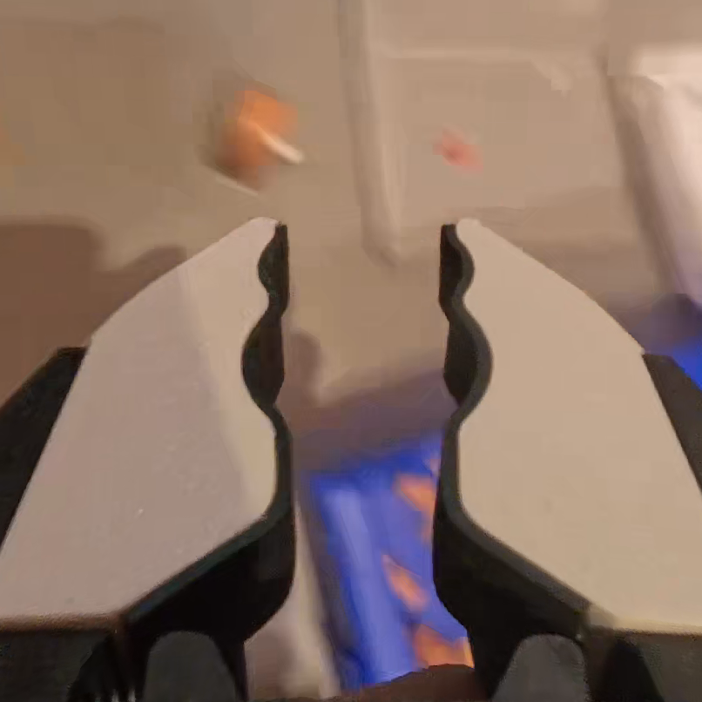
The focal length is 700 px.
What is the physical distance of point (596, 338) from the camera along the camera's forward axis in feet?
0.317

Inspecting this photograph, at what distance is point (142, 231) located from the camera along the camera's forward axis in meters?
0.264

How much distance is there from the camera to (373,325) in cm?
28.9

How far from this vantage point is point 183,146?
270 mm

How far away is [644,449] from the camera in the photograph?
0.081 metres

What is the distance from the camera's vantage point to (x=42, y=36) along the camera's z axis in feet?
0.843

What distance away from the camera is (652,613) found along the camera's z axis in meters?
0.066

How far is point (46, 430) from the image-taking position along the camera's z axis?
83mm

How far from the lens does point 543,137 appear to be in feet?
1.032
